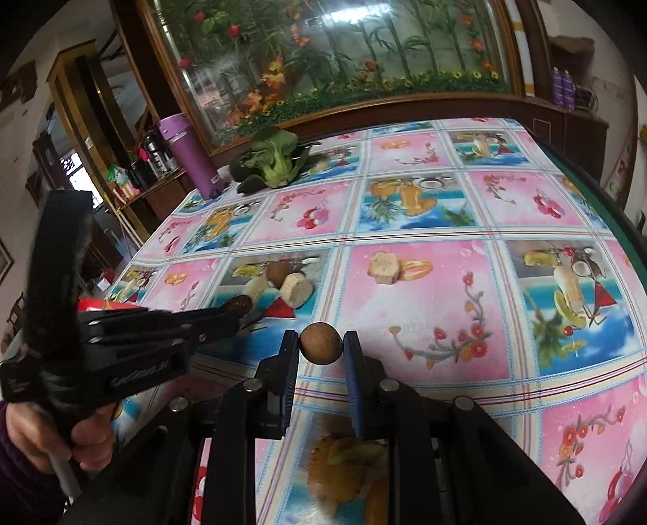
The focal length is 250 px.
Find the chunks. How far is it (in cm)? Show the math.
Location: (297, 289)
Edge pixels: (284, 301), (307, 277)
Size in pixels = √((307 − 284)² + (301 − 277)²) = 33 px
Physical size ≈ 2.7 cm
Distance = focal length × physical size / size in pixels = 250 × 2.7 / 33 = 20.5 cm
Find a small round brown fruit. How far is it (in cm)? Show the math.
Location: (321, 343)
Edge pixels: (307, 325), (333, 362)
Size in pixels = √((333 − 307)² + (362 − 325)²) = 45 px
Physical size ≈ 2.2 cm
Distance = focal length × physical size / size in pixels = 250 × 2.2 / 45 = 12.2 cm
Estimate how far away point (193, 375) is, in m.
0.183
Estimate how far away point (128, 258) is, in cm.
268.6
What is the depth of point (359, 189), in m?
0.313
